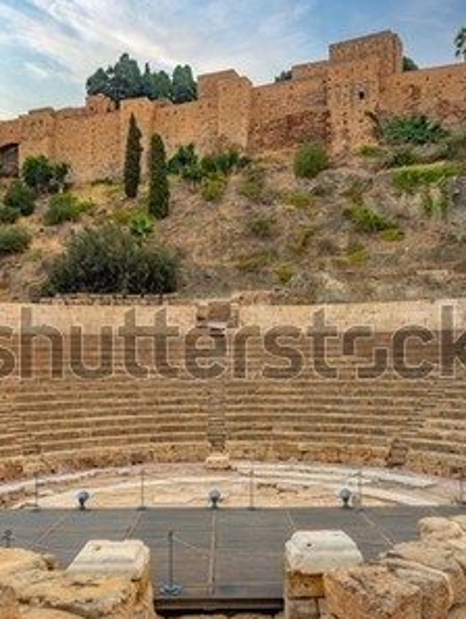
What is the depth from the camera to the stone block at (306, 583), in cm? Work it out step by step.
Edges: (283, 584), (323, 587)
Actual span across the view: about 31.9 cm
Span in the image = sqrt((323 - 283)^2 + (587 - 584)^2) = 40 px
Focal length: about 640 px
Distance from the camera = focal length * actual span / span in the image = 640 * 31.9 / 40 = 510.4 cm
